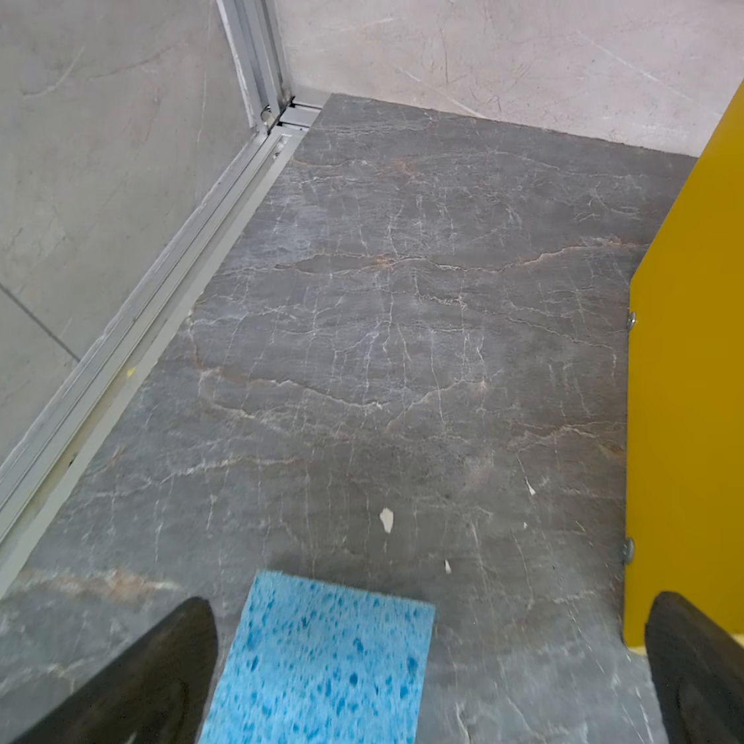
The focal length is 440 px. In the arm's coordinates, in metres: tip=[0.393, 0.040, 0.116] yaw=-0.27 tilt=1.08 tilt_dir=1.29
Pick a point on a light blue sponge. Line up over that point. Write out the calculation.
Light blue sponge: at (316, 698)
Going straight down, the gripper lands at: (423, 665)
Gap right in the image ≈ -0.039 m
Gap up in the image ≈ -0.010 m
Image right, in the arm's axes = (cos(yaw), sin(yaw)) = (cos(-0.27), sin(-0.27)) = (0.964, -0.267)
Image up, in the arm's axes = (-sin(yaw), cos(yaw)) = (0.267, 0.964)
Move = gap right × image right + gap up × image up = -0.039 × (0.964, -0.267) + (-0.010) × (0.267, 0.964) = (-0.040, 0.001) m
New position = tip + move = (0.393, 0.040) + (-0.040, 0.001) = (0.353, 0.041) m
Distance to move = √((-0.040)² + 0.001²) = 0.040 m
Lined up already (within 0.02 m)? 0.040 ≥ 0.02, so no
